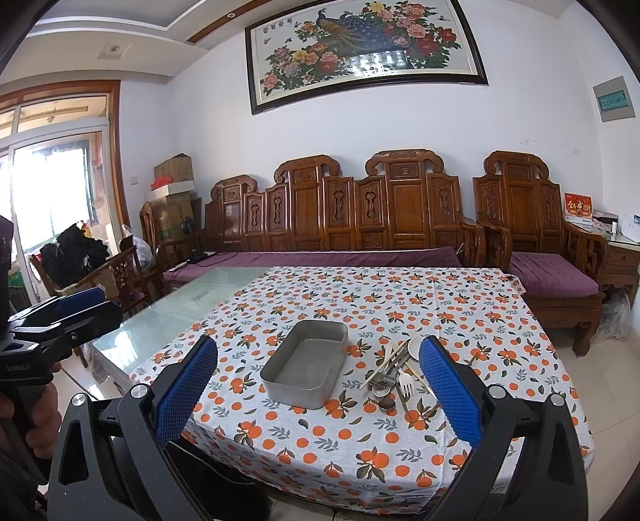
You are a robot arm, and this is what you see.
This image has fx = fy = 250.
Give the depth of the spot at pixel x=458, y=316 relative to the camera. Report lengths in inches. Tell me briefly. Depth: 22.8 inches.
what depth is the spot at pixel x=409, y=263 at
Report lengths in inches. Tell me briefly. Around 51.4 inches.
Can you tell me which is farther away, the white fork at x=405, y=381 or the empty grey metal tray at x=306, y=364? Answer in a sentence. The empty grey metal tray is the farther one.
Quick one: the spot at pixel x=401, y=196 or the spot at pixel x=437, y=359, which is farther out from the camera? Answer in a sentence. The more distant is the spot at pixel x=401, y=196.
